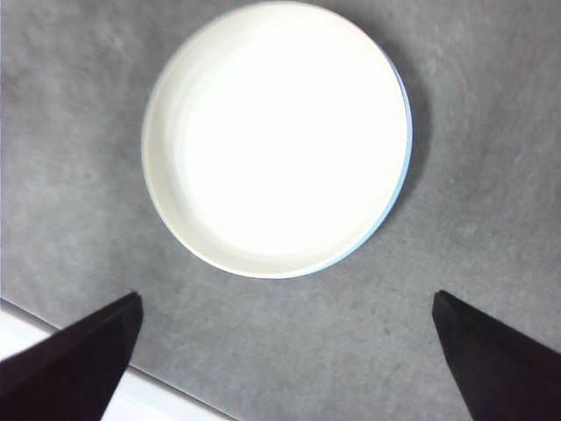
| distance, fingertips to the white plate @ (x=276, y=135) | 8.4 in |
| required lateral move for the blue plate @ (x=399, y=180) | Right |
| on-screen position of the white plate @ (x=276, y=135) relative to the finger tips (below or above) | Above |
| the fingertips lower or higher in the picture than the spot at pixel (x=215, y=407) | Higher |
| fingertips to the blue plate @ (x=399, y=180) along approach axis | 5.8 in |
